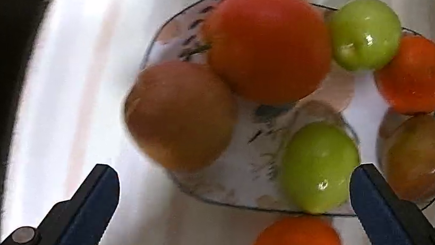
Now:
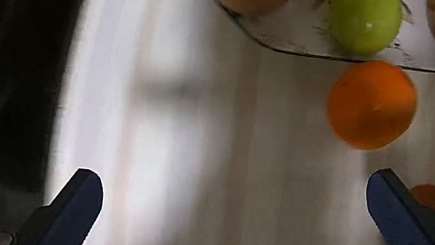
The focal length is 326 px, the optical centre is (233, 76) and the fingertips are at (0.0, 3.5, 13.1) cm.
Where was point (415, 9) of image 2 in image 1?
[364, 136]
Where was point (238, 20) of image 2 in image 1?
[165, 168]
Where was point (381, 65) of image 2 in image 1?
[312, 218]
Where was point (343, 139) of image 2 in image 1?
out of view
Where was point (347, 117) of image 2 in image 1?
out of view
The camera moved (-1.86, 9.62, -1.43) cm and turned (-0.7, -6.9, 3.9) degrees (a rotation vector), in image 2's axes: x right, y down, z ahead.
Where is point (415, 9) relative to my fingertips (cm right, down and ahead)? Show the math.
In image 1: (364, 136)
Lens distortion: too large to triangulate
Depth by eye ≈ 24.6 cm
Right of the camera ≈ 15.7 cm
Down from the camera ≈ -5.8 cm
From the fingertips = (right, down, depth) − fingertips = (15.7, -5.8, 24.6) − (0.0, 3.5, 13.1) = (15.7, -9.3, 11.5) cm
Between the fingers? no
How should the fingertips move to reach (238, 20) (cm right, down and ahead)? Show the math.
In image 1: (165, 168)
Lens distortion: small
With the camera's turn undone = (165, 168) rotated by (0.7, 6.9, -3.9) degrees = (211, 165)
Parallax in y = 165 − 20 = 145 px
Pixels from centre = 165 − 76 = 89 px
Depth = (focal length × move down − pixels from centre × move ahead) / parallax = (326 × 9.62 − 89 × (-1.43)) / 145 = (3136.12 − (-127.27)) / 145 = 3263.39 / 145 = 22.5 cm
Right of the camera = (x − centre x) × depth / focal length = (238 − 233) × 22.5 / 326 = 0.3 cm
Down from the camera = (y − centre y) × depth / focal length = (20 − 76) × 22.5 / 326 = -3.9 cm
From the fingertips = (right, down, depth) − fingertips = (0.3, -3.9, 22.5) − (0.0, 3.5, 13.1) = (0.3, -7.4, 9.4) cm
Between the fingers? no
